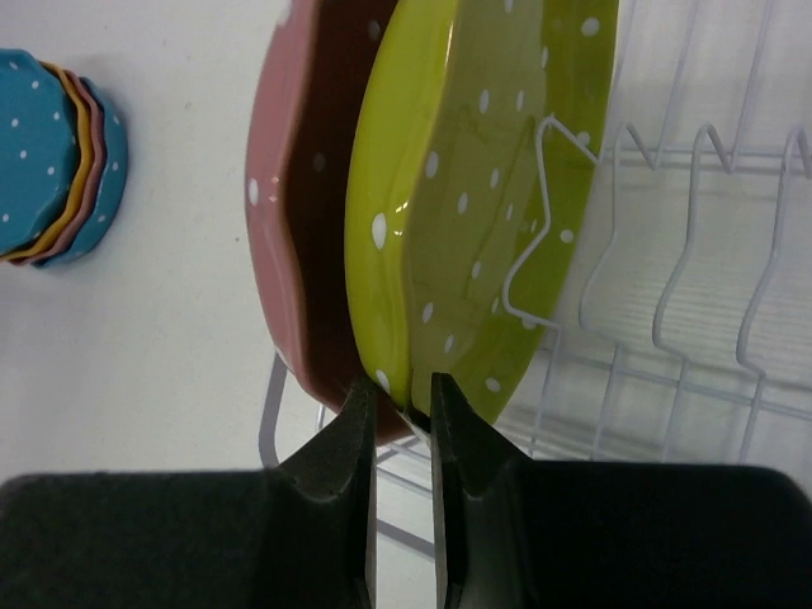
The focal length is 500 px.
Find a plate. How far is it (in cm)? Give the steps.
Pixel: (38, 146)
Opposite edges: (39, 65), (39, 234)
Size in the image = 234 - 65 = 169 px
Physical size ≈ 15.6 cm
Depth = focal length × physical size / size in the image = 500 × 15.6 / 169 = 46.2 cm
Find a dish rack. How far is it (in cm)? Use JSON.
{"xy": [675, 354], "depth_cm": 24.2}
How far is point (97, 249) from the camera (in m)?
0.49
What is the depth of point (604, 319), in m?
0.26
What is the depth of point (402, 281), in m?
0.12
